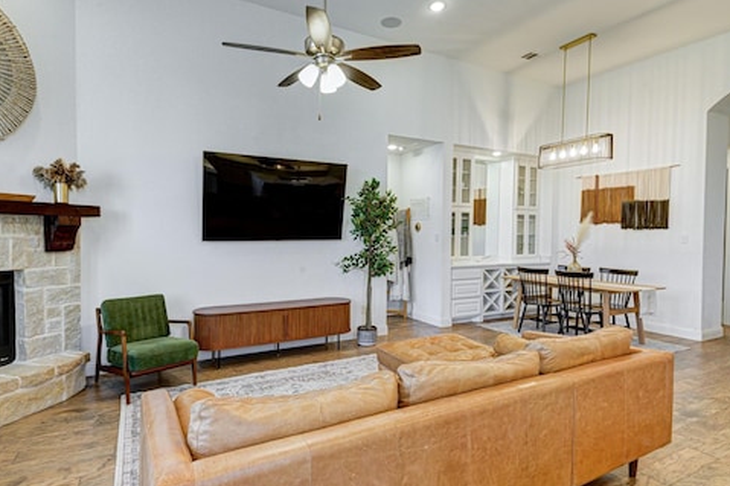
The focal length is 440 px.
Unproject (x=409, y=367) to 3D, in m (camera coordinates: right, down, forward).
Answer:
(0.18, 0.51, 1.82)

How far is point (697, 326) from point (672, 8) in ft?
12.7

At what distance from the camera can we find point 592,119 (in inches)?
281

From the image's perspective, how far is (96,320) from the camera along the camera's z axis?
399 cm

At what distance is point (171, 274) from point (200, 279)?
30 centimetres

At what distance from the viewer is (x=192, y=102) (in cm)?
462

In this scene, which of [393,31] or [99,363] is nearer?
[99,363]

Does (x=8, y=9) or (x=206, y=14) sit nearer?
(x=8, y=9)

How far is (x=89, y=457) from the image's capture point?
8.86 ft

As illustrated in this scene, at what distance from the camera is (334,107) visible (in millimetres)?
5481

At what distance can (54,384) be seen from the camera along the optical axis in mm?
3468

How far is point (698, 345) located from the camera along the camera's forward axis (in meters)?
5.55

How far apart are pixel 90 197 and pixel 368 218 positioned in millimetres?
2884

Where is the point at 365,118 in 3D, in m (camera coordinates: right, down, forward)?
(0.00, -1.59, 5.71)

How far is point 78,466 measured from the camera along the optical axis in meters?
2.60

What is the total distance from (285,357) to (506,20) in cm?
464

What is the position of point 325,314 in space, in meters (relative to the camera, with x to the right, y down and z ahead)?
(-0.46, 0.82, 5.06)

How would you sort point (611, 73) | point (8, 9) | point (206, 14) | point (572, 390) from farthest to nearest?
point (611, 73) → point (206, 14) → point (8, 9) → point (572, 390)

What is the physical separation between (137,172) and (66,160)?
23.1 inches

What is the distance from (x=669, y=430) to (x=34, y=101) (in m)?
5.17

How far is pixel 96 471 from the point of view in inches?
100

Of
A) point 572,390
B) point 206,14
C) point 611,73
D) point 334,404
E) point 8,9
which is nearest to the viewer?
point 334,404

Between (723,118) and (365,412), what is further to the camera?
(723,118)
